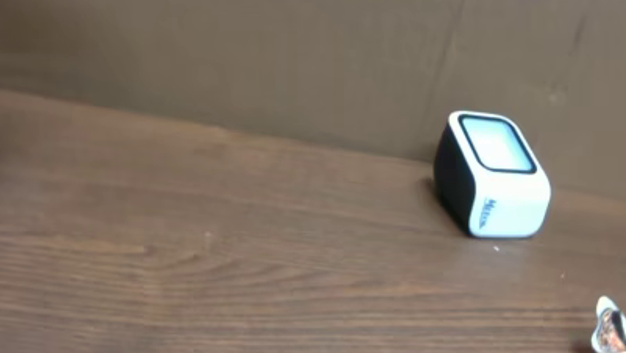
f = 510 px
- line length point [120, 305] to point [161, 2] (centimetres): 36.6
- point [120, 305] z distance from camera (centimetres): 33.1
- nearer to lens (point [17, 283] / point [213, 25]): point [17, 283]
- point [509, 138] depth from viewpoint (centimetres): 52.6
- range to point [395, 10] (centimetres): 56.6
- measured distance point [17, 283] to point [509, 138] (centimetres): 45.4
